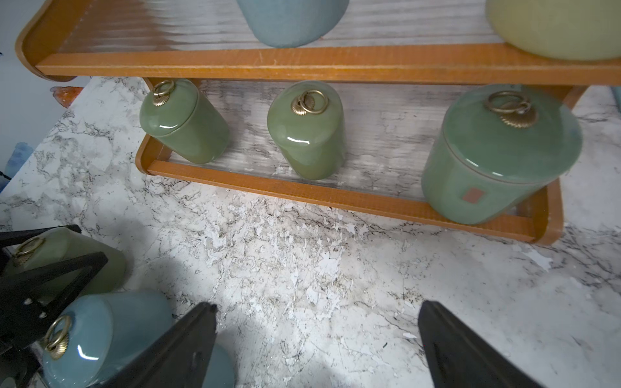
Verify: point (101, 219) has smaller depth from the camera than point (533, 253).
no
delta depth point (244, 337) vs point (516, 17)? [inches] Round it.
6 inches
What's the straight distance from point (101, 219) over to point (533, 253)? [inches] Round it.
22 inches
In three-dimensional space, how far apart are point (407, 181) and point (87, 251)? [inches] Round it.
15 inches
